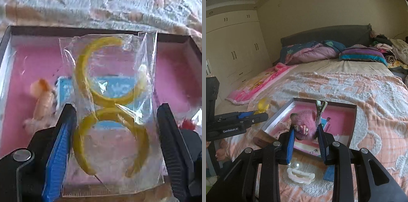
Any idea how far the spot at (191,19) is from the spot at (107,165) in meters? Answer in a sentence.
The distance is about 0.457 meters.
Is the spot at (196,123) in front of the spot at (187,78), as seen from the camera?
Yes
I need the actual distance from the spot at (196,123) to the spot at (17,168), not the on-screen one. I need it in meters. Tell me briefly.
About 0.245 meters.
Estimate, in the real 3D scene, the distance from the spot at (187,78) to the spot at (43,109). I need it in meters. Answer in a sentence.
The distance is about 0.226 meters.
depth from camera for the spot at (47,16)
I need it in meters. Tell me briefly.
About 0.394 meters.
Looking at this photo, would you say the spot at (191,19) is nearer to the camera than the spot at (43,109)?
No
